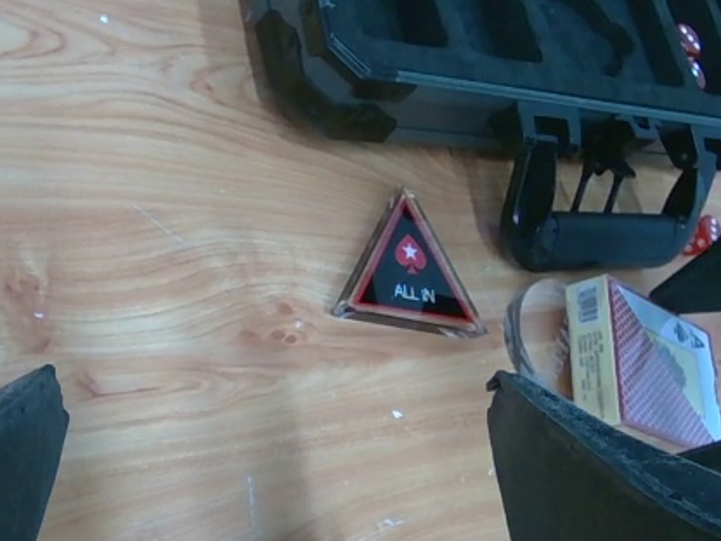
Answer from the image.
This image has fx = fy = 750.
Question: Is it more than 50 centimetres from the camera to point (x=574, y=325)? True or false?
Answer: False

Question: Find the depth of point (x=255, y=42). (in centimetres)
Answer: Estimated at 31.1 centimetres.

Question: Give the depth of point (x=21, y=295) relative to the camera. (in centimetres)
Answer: About 22.0 centimetres.

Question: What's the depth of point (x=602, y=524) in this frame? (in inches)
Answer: Somewhere near 4.0 inches.

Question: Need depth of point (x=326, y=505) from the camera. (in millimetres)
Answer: It's about 253 millimetres away.

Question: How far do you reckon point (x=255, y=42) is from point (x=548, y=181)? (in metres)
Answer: Close to 0.135 metres.

